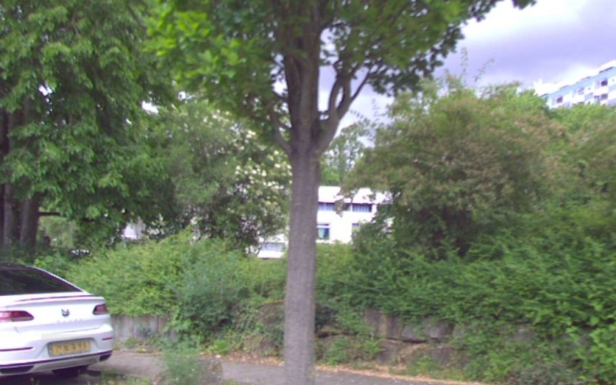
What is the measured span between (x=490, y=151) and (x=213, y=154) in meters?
8.12

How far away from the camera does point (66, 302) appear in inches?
302

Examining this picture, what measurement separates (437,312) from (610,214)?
2172 mm

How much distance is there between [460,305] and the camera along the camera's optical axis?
835 centimetres

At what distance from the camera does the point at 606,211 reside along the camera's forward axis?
25.5ft

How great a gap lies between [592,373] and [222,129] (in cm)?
923

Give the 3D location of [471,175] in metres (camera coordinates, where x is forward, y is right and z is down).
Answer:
(8.86, 1.95, -0.19)

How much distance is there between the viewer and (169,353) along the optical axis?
1025 cm

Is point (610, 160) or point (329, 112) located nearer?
point (329, 112)

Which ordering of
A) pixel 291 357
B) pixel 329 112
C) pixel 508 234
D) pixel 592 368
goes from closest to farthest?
pixel 329 112 < pixel 592 368 < pixel 508 234 < pixel 291 357

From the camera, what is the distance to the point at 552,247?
8.40 metres

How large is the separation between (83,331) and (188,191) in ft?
19.9

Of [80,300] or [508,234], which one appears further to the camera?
[508,234]

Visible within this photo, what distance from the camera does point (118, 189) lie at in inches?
521

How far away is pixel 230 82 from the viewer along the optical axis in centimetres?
522

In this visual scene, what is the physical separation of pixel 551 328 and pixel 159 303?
221 inches

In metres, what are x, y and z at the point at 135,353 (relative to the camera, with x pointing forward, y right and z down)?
(10.23, -2.45, 2.22)

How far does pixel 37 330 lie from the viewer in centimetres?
739

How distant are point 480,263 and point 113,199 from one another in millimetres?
7320

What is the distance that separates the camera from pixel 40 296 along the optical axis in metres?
7.58

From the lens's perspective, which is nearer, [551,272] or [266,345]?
[551,272]

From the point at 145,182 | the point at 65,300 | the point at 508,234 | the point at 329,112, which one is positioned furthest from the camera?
the point at 145,182

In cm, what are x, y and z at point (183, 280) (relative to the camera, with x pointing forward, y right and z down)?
(1108, -190, 131)
